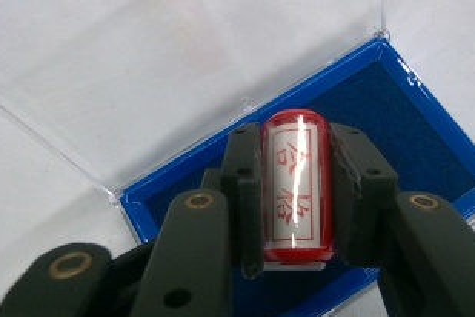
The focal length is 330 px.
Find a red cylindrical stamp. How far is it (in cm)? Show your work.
Position in the image: (295, 128)
Edges: (294, 109), (299, 263)
Size in the image = sqrt((299 - 294)**2 + (263 - 109)**2) = 154 px
True size ~ 4.8 cm
Depth = focal length * true size / size in the image = 330 * 4.8 / 154 = 10.3 cm
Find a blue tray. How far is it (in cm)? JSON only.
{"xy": [366, 93], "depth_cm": 14.2}
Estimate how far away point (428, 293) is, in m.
0.062
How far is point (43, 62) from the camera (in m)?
0.175
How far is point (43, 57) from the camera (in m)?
0.176
